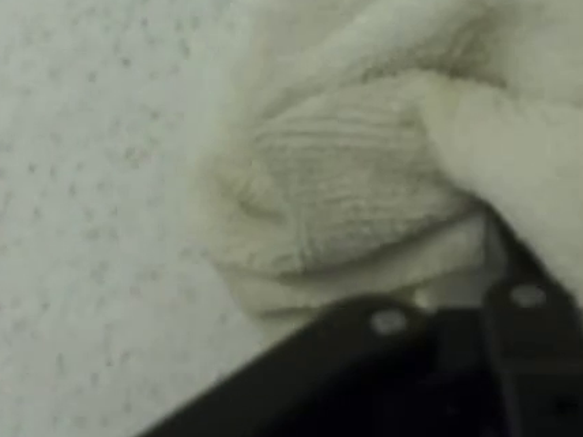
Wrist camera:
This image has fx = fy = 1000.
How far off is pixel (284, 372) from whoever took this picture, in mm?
approx. 113 millimeters

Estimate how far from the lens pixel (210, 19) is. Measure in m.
approx. 0.203 meters

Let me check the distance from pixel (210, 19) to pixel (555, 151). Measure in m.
approx. 0.090 meters

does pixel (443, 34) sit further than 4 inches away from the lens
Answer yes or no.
yes

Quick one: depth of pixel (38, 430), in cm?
approx. 22.5 centimeters

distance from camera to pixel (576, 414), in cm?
approx. 9.7 centimeters

